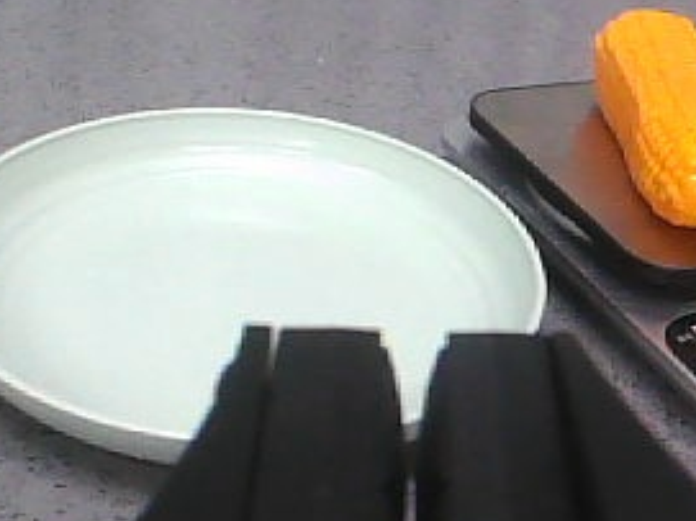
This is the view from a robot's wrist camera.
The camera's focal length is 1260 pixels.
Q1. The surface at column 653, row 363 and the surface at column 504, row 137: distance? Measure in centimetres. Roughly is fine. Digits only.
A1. 12

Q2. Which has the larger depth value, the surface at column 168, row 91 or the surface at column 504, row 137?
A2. surface at column 168, row 91

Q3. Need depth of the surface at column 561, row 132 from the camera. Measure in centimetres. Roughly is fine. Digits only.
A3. 49

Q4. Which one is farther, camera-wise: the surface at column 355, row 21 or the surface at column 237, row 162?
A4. surface at column 355, row 21

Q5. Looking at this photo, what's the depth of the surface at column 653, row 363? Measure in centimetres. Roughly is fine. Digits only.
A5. 40

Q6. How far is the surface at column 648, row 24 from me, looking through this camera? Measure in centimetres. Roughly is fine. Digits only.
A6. 49

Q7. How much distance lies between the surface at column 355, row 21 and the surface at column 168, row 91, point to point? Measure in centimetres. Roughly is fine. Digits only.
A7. 14

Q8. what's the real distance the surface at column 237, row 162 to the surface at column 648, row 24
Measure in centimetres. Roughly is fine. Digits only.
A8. 17

